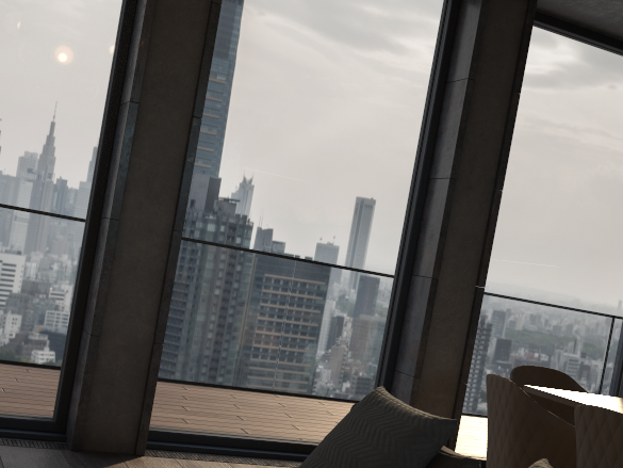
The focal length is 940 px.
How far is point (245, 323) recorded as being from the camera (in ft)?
17.9

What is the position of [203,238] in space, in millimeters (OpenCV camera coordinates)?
(-604, 27, 5345)

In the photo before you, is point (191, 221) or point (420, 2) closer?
point (191, 221)

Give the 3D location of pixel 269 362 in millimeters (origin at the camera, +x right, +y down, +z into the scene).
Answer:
(-245, 760, 5521)

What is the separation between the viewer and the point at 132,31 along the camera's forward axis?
201 inches

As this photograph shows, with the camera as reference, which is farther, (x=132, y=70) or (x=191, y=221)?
(x=191, y=221)

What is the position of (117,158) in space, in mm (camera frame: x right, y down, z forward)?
(-991, -382, 4922)

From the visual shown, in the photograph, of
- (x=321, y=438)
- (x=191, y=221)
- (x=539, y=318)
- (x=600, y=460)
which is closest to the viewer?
(x=600, y=460)

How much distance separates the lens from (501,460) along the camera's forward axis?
378 centimetres

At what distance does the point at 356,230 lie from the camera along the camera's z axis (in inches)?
224

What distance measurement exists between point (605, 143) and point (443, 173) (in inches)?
56.1

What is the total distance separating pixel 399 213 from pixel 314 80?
3.14 feet

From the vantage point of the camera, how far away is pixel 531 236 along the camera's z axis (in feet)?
20.3

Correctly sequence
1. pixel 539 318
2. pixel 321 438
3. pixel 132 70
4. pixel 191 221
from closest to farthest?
pixel 132 70
pixel 191 221
pixel 321 438
pixel 539 318

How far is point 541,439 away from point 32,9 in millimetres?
3315

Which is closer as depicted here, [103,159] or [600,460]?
[600,460]

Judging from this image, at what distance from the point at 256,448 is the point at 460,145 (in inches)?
84.9

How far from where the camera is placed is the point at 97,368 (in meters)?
4.88

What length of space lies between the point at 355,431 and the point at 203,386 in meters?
2.62

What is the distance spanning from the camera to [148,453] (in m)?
5.02

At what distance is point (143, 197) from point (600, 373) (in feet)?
11.4

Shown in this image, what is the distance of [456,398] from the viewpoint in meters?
5.69

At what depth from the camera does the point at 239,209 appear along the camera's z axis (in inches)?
213
